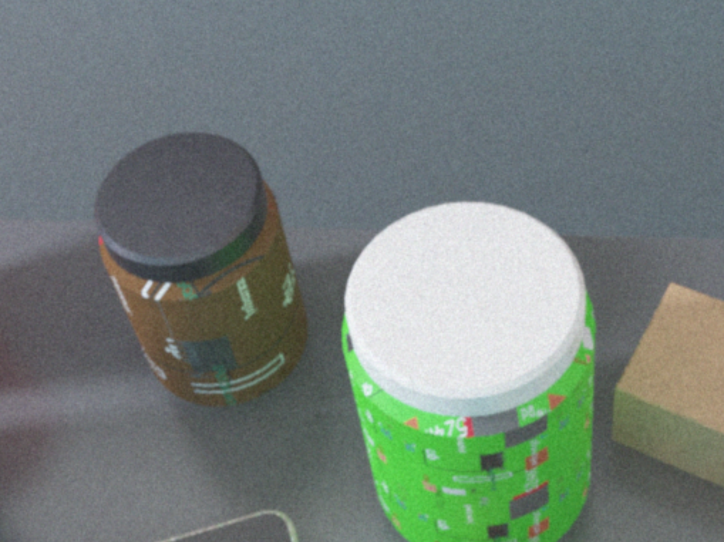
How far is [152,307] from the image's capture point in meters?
0.489

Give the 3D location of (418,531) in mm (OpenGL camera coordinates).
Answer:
(21, -94, -481)

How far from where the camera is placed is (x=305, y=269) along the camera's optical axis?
0.587 metres

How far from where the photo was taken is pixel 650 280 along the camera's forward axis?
1.842ft

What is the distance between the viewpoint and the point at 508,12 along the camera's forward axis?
75.5cm

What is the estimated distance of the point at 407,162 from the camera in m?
0.875

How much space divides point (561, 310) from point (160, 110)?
50.7cm

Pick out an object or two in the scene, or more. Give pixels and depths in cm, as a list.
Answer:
- box [723, 393]: 48.2 cm
- jar [474, 380]: 39.9 cm

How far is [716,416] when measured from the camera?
477 millimetres

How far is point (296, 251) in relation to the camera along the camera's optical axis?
59.4 centimetres

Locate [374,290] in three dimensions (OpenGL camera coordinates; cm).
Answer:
(0.4, -0.6, -42.4)

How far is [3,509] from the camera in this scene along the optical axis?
20.96 inches
